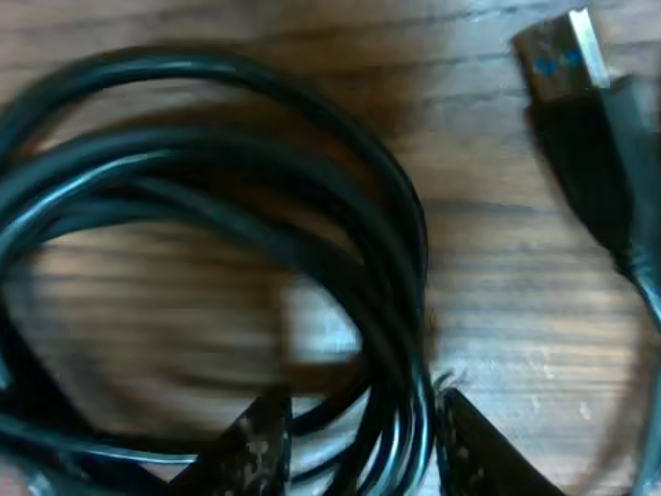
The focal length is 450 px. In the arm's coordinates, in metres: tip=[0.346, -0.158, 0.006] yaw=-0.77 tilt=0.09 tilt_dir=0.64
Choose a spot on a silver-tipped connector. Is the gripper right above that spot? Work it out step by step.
Silver-tipped connector: at (558, 43)
Going straight down, the gripper lands at: (364, 387)
Gap right in the picture ≈ 0.034 m
Gap up in the picture ≈ 0.072 m
Picture right, in the arm's axes = (cos(yaw), sin(yaw)) = (cos(-0.77), sin(-0.77)) = (0.718, -0.696)
Picture up, in the arm's axes = (-sin(yaw), cos(yaw)) = (0.696, 0.718)
Move = gap right × picture right + gap up × picture up = 0.034 × (0.718, -0.696) + 0.072 × (0.696, 0.718) = (0.075, 0.028) m
Goal = tip + move = (0.346, -0.158) + (0.075, 0.028) = (0.421, -0.130) m
Length of the move = √(0.075² + 0.028²) = 0.080 m
Lined up (within 0.02 m)? 0.080 ≥ 0.02, so no
